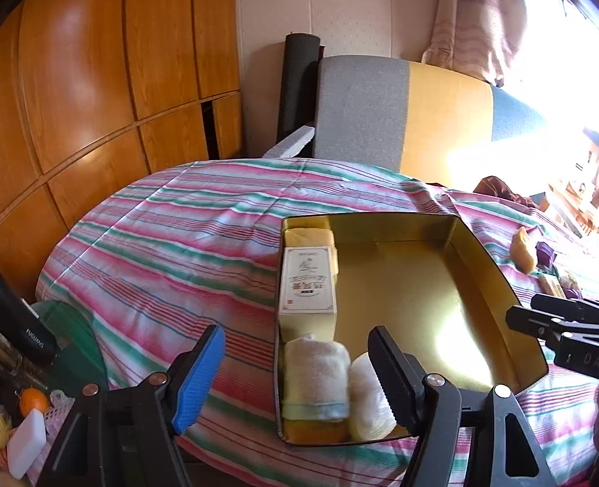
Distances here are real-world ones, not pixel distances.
spatial distance point (324, 335) to point (153, 280): 25.8 cm
point (333, 180) compared to point (363, 228), nearer: point (363, 228)
lens-to-point (352, 155) distance: 100.3 cm
point (333, 180) distance from point (146, 368): 48.4 cm
point (153, 280) vs point (218, 85) farther: point (218, 85)
point (146, 368) depth (from camera): 21.2 cm
